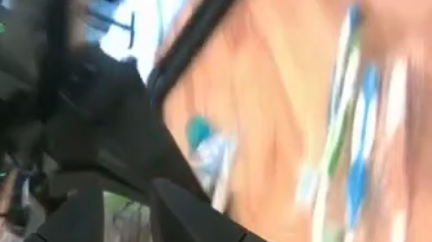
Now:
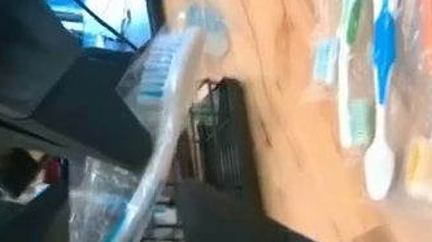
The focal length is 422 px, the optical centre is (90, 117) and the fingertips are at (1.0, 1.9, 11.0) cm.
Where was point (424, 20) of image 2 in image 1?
[391, 171]
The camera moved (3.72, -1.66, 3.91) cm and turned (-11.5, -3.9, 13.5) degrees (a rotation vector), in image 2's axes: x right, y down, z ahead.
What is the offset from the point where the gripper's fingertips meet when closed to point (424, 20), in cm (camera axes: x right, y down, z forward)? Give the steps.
Same point in image 1: (391, 171)
Lens distortion: small, but there's too little parallax to triangulate reliably
Estimated depth: about 22.4 cm
Right of the camera: about 18.0 cm
Down from the camera: about -5.3 cm
From the fingertips = (right, down, depth) - fingertips = (18.0, -5.3, 22.4) - (1.0, 1.9, 11.0) = (17.0, -7.2, 11.4) cm
If I closed now, would that point be between the fingertips? no
